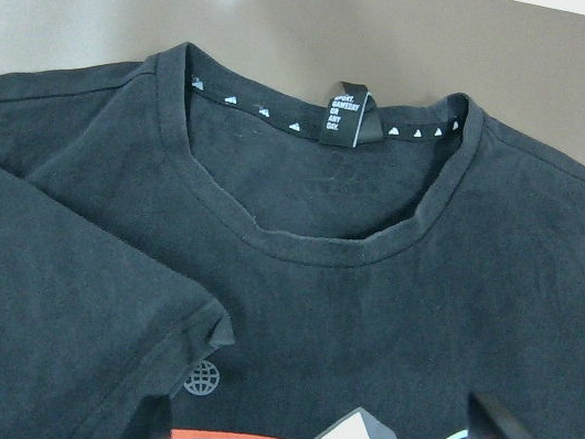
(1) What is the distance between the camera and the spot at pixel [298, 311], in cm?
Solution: Maybe 27.6 cm.
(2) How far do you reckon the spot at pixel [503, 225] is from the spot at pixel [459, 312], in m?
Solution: Somewhere around 0.065 m.
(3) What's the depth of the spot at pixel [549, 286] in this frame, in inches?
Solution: It's 13.0 in away.
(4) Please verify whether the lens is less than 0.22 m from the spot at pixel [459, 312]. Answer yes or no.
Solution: no
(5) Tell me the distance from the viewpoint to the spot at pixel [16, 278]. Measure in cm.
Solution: 21.6 cm.
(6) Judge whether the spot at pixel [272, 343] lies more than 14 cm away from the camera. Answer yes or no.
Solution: yes
